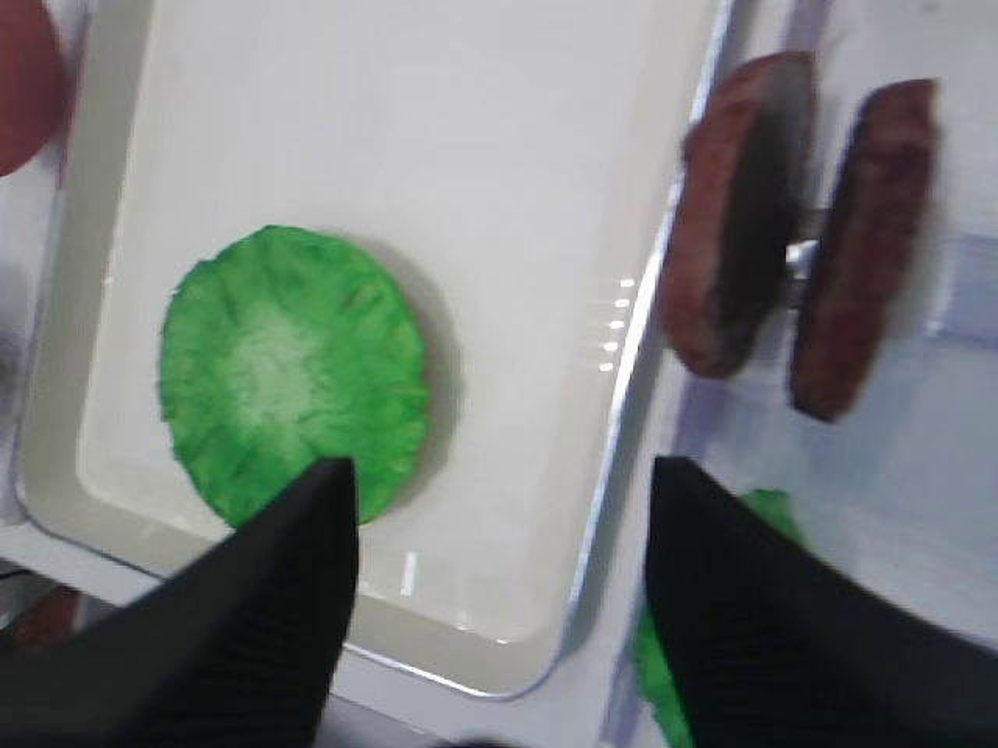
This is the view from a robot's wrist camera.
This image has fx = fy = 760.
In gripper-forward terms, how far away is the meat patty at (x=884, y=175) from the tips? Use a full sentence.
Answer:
The fingertips would draw level with the meat patty at (x=884, y=175) after a forward move of 2.4 inches.
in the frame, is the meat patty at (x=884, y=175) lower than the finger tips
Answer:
No.
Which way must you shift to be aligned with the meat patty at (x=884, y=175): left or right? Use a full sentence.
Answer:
Relative to the end effector, the meat patty at (x=884, y=175) falls on the right.
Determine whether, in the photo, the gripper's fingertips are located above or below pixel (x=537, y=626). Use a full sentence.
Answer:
In the photo, the gripper's fingertips are above pixel (x=537, y=626).
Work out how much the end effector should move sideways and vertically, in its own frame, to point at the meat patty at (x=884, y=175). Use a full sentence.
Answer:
The in-plane displacement from the gripper axis to the meat patty at (x=884, y=175) amounts to 3.2 inches right and 1.7 inches up.
